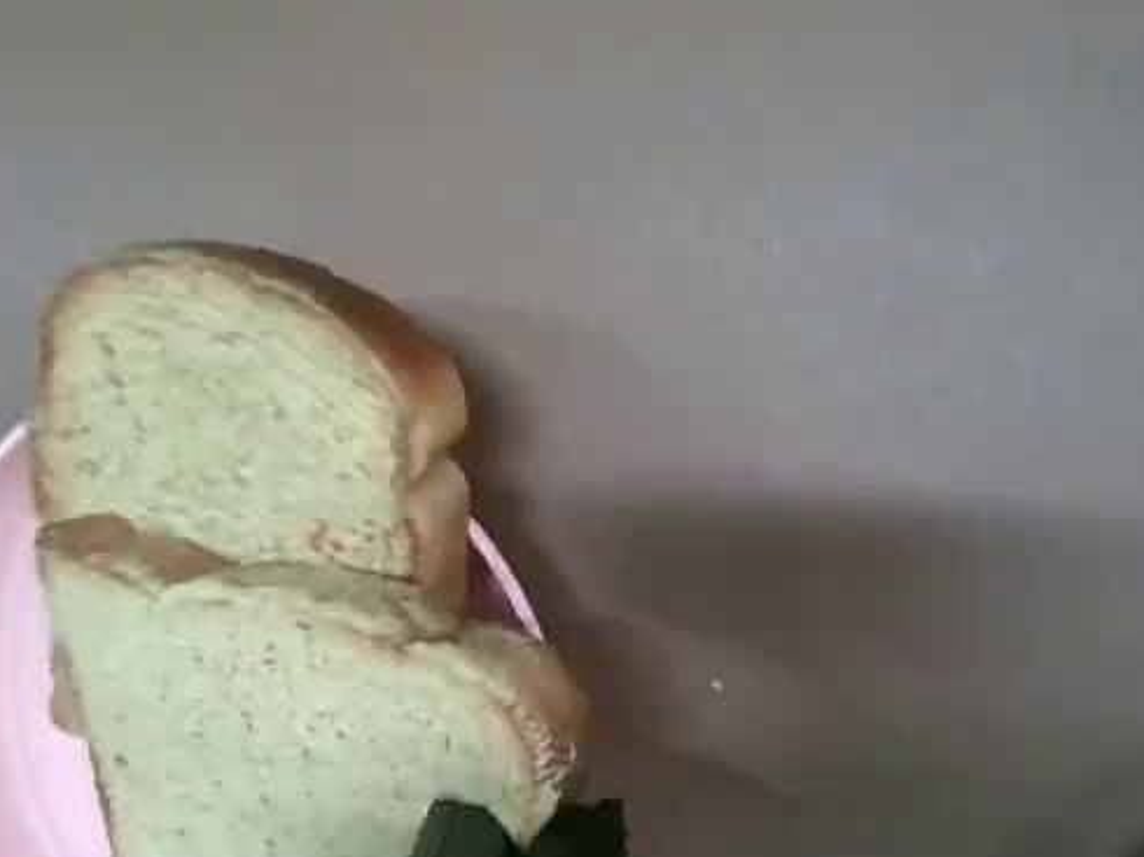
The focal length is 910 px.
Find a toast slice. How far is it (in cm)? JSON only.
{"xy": [236, 402], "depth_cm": 17.2}
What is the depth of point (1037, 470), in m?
0.190
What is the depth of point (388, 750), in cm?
15.1
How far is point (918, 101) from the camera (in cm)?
18.6
